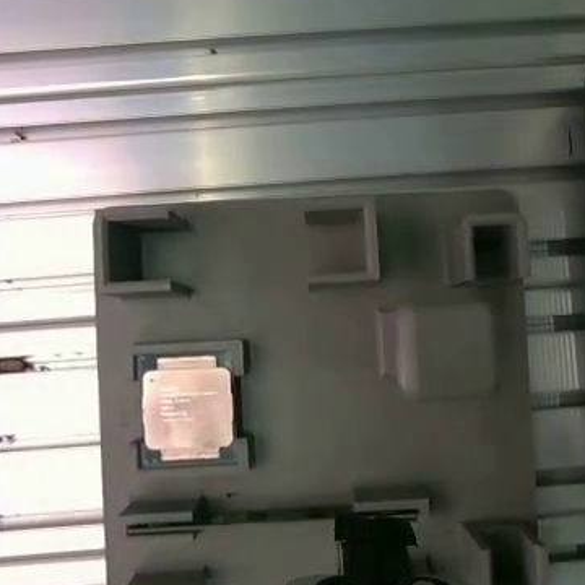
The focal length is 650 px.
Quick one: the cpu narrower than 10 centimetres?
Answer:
Yes.
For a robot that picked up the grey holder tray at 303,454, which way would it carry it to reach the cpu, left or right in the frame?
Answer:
Left.
